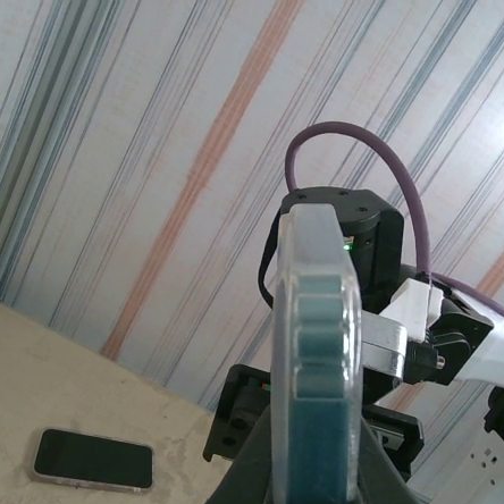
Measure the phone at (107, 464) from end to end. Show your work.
True size ~ 14.5 cm
Edge pixels: (36, 452), (152, 472)
Apparent size = sqrt((152 - 36)**2 + (472 - 452)**2) = 118 px
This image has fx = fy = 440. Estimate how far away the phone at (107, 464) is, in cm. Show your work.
Distance from the camera = focal length * true size / apparent size = 440 * 14.5 / 118 = 54.1 cm
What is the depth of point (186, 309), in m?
0.800
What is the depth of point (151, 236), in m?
0.763
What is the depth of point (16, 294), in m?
0.795
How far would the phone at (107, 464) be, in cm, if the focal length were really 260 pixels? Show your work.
Distance from the camera = focal length * true size / apparent size = 260 * 14.5 / 118 = 31.9 cm
